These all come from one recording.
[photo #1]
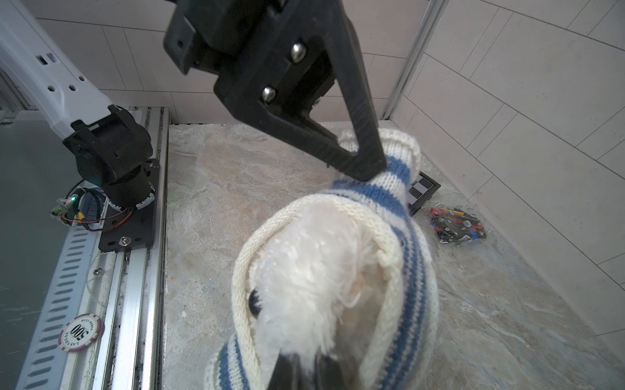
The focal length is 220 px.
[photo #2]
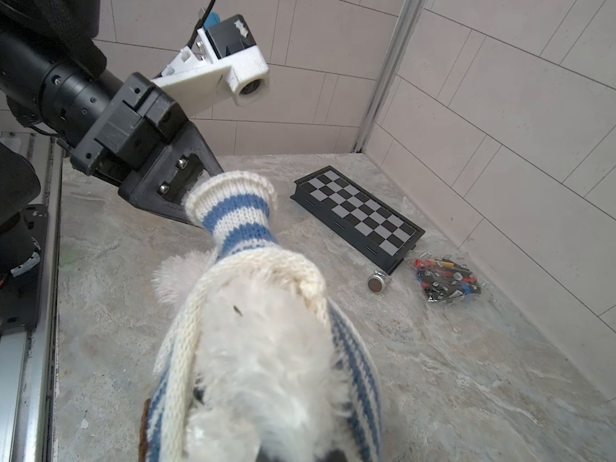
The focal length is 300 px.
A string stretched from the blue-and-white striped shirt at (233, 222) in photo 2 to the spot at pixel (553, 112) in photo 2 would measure 61.5 centimetres.
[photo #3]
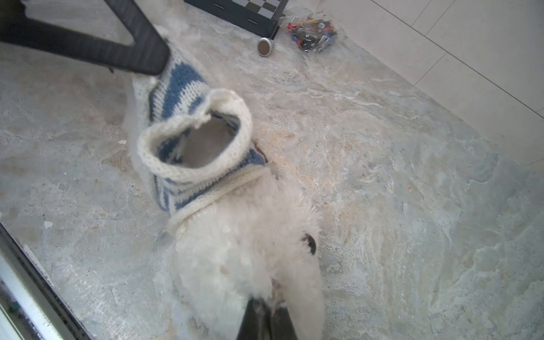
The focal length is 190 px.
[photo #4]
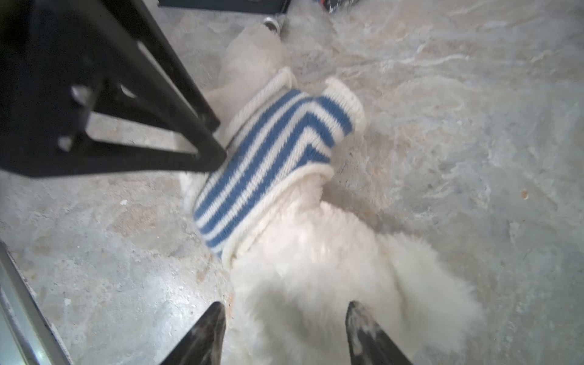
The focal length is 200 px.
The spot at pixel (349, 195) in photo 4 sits 22.7 centimetres from the camera.
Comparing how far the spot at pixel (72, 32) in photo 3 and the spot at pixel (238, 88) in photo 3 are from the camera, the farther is the spot at pixel (238, 88) in photo 3.
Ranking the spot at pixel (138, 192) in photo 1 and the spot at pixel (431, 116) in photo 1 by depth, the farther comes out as the spot at pixel (431, 116) in photo 1.
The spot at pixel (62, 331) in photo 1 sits 27.1 centimetres from the camera.
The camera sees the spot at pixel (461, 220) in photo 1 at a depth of 48.7 centimetres.
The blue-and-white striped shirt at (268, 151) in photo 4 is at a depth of 13.1 centimetres.
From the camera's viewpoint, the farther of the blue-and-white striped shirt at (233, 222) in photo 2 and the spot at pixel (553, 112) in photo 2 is the spot at pixel (553, 112) in photo 2.
